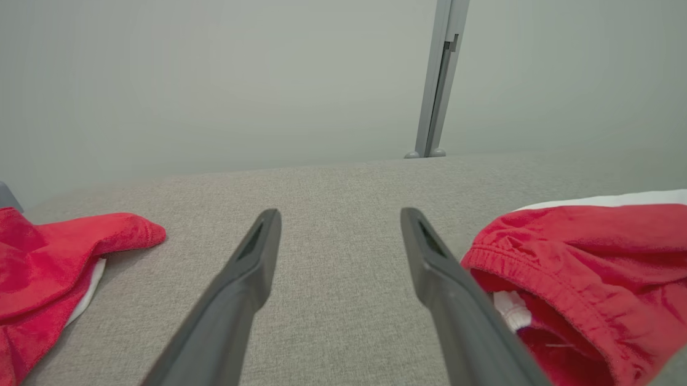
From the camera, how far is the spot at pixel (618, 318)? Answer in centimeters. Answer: 15.4 centimeters or so.
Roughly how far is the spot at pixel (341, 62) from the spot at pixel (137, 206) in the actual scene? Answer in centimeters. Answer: It's about 45.8 centimeters.
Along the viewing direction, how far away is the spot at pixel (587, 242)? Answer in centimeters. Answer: That's 20.5 centimeters.
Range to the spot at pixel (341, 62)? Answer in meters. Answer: About 0.616 meters from the camera.
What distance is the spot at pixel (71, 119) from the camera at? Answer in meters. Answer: Somewhere near 0.593 meters.
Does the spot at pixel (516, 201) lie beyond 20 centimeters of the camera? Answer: Yes.
